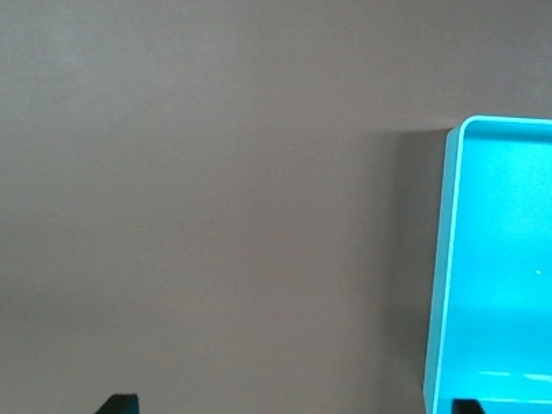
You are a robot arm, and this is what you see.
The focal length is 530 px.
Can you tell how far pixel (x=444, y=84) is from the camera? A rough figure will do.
Roughly 52 centimeters
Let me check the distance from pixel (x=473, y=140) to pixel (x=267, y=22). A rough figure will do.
Roughly 24 centimeters
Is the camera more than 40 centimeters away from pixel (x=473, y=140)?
Yes
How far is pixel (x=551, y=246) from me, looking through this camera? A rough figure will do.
Roughly 53 centimeters
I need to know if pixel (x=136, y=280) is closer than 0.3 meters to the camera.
No
